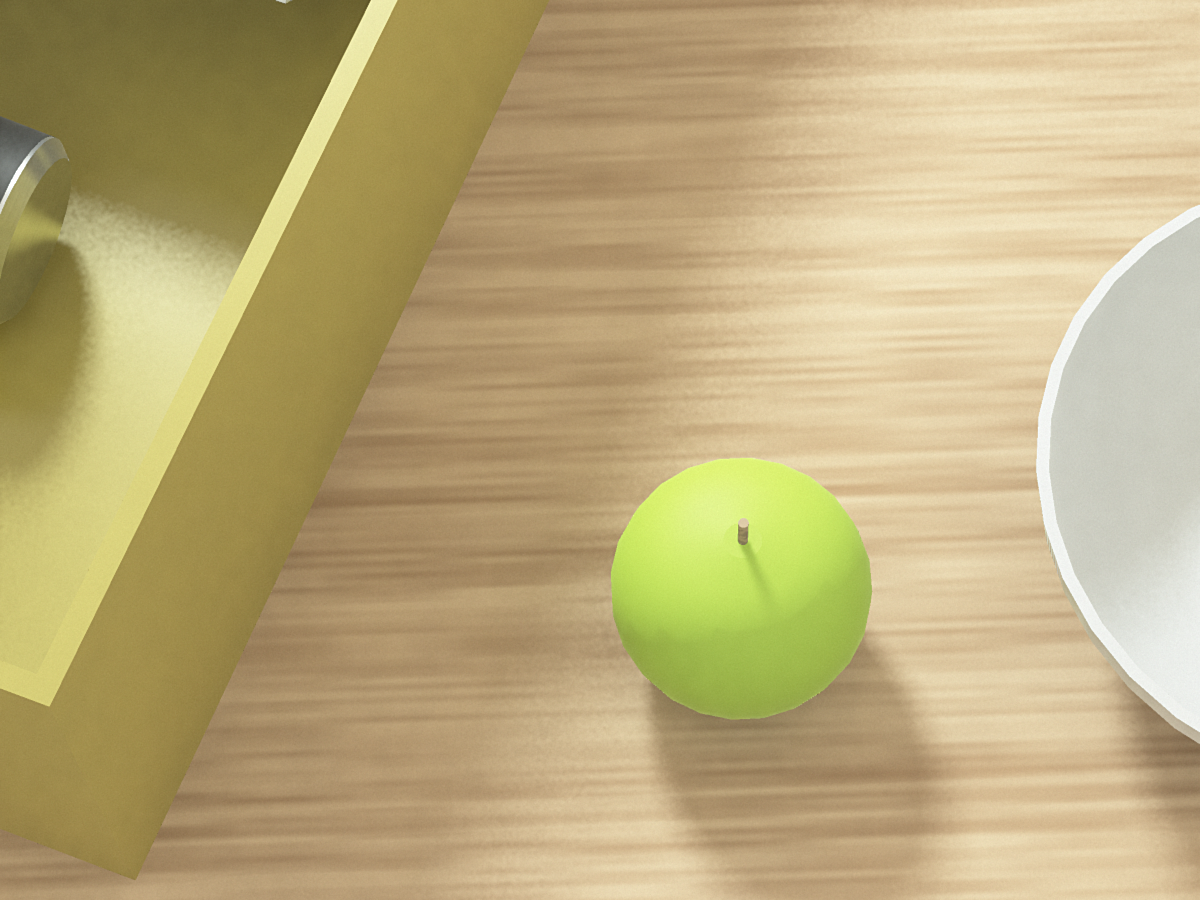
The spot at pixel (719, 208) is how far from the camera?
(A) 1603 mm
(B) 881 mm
B
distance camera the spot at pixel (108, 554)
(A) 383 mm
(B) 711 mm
B
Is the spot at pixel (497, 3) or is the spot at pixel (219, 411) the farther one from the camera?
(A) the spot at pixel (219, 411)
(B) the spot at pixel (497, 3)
B
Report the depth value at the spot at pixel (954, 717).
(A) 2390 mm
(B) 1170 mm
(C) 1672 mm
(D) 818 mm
D
